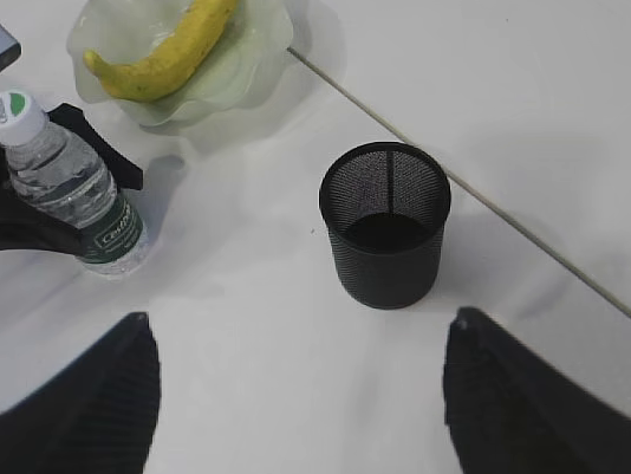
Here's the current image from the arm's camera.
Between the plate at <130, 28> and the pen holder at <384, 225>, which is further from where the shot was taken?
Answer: the plate
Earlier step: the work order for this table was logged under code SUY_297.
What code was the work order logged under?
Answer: The work order was logged under code SUY_297.
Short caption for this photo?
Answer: Robot grippers at a white table
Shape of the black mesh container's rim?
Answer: Round
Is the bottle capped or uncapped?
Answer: Capped
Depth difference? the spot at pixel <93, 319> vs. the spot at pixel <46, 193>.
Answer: 0.081 m
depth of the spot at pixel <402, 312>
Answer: 0.441 m
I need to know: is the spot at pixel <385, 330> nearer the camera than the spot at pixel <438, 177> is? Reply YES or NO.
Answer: NO
